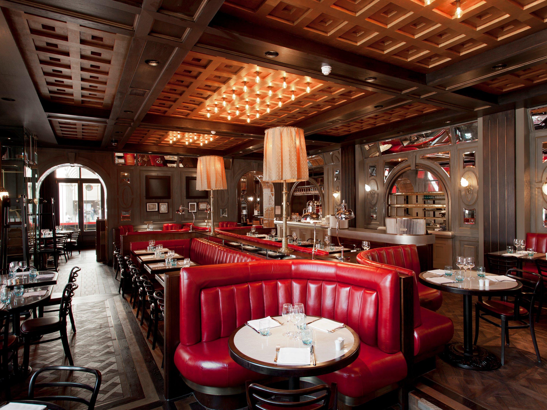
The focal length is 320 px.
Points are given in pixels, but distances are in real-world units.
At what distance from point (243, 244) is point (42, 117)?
467 centimetres

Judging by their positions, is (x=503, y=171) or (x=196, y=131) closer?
(x=503, y=171)

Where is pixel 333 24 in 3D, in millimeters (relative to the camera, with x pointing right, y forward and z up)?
(665, 3563, 1998)

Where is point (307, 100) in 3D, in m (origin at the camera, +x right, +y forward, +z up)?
(0.67, 6.24, 2.01)

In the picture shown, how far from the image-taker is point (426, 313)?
343cm

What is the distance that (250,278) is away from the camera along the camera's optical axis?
3122 mm

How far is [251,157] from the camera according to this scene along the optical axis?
12.7 metres

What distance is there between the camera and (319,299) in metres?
3.14

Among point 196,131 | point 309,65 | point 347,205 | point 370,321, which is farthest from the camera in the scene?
point 347,205

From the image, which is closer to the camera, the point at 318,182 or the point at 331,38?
the point at 331,38

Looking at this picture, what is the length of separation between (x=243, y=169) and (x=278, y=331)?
35.6 feet

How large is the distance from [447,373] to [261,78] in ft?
15.1

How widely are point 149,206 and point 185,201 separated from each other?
124 cm

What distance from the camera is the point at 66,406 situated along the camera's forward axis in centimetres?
285

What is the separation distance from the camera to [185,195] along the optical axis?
11.9 meters

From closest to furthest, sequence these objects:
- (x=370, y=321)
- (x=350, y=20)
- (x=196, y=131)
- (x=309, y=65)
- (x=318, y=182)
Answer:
(x=370, y=321) → (x=350, y=20) → (x=309, y=65) → (x=196, y=131) → (x=318, y=182)

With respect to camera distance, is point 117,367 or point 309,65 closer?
point 117,367

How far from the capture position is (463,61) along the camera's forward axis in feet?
14.3

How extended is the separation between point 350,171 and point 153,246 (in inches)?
233

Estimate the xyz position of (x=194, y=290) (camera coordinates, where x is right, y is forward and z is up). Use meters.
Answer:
(-0.68, 2.85, -0.74)

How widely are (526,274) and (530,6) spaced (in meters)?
4.07

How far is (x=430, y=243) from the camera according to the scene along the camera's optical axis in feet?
18.9

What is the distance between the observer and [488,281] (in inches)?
131
